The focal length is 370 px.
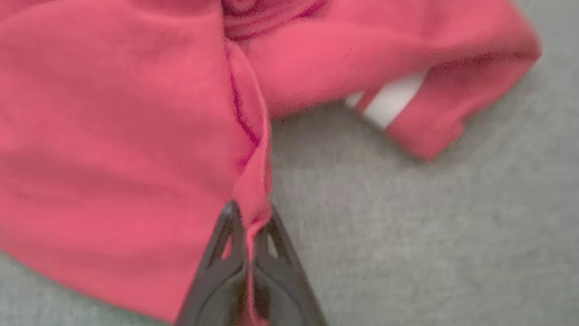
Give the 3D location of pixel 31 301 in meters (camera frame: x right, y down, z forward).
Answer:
(-0.080, 0.043, 0.103)

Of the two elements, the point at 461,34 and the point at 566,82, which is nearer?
the point at 461,34

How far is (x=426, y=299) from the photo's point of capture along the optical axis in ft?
0.371

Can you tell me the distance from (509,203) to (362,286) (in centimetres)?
6.1

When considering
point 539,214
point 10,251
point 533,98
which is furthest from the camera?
point 533,98

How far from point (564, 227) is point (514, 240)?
0.019 m

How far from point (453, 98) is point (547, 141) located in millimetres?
41

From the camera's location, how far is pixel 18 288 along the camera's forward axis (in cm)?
10.5

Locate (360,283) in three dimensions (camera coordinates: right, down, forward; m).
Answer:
(0.021, 0.037, 0.113)

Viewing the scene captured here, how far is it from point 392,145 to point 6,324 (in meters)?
0.142

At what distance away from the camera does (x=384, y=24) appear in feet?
0.469

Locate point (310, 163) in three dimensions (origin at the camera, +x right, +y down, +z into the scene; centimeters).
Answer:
(0.8, 0.0, 13.6)

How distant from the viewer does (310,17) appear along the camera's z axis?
149 millimetres

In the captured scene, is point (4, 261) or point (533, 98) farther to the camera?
point (533, 98)

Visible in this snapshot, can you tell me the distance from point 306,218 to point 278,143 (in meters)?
0.032

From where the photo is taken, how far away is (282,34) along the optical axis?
0.446 ft

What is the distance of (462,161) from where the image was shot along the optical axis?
0.461ft

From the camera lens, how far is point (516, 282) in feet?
0.389

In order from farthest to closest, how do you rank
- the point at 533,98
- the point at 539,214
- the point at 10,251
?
the point at 533,98, the point at 539,214, the point at 10,251

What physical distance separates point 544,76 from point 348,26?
0.312ft

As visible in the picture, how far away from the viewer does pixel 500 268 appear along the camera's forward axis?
0.120m

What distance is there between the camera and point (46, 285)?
0.354ft
